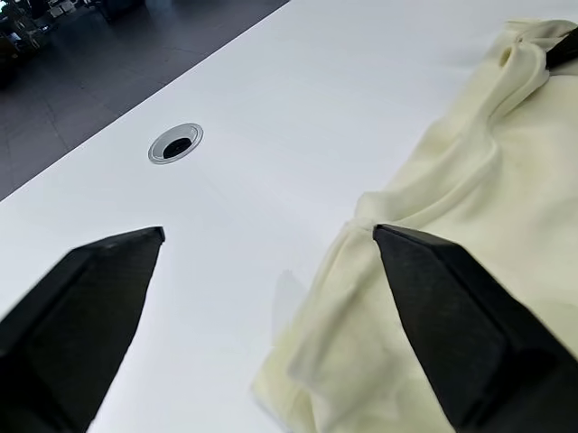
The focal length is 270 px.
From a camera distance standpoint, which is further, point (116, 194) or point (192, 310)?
point (116, 194)

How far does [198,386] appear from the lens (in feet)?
0.455

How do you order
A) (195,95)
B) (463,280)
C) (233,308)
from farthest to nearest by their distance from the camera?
1. (195,95)
2. (233,308)
3. (463,280)

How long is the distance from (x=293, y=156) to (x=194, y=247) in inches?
4.27

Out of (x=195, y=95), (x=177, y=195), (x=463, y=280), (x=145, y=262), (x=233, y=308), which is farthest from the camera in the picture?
(x=195, y=95)

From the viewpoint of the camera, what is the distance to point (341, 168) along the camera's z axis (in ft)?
0.672

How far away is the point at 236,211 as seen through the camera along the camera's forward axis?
0.209 metres

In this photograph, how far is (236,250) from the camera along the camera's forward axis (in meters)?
0.186

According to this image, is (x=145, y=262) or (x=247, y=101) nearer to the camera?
(x=145, y=262)

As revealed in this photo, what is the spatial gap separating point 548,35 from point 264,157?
0.881ft

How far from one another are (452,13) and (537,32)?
10.3cm

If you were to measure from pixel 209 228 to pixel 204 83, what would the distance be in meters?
0.250

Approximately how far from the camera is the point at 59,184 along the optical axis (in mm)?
300

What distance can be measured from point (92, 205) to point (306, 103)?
22.9 centimetres

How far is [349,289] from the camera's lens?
14.0cm

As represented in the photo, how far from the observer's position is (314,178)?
0.679 ft

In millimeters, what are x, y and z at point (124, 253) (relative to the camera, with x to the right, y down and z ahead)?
(-46, 7, 77)

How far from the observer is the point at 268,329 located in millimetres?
145

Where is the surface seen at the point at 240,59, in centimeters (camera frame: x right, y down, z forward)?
(-6.4, -23.3, 37.7)

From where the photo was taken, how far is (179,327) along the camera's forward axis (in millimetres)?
164

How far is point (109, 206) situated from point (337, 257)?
0.221 meters

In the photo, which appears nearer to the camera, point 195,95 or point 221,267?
point 221,267

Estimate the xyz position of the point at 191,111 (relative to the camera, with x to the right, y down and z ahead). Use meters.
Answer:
(-0.114, -0.140, 0.325)
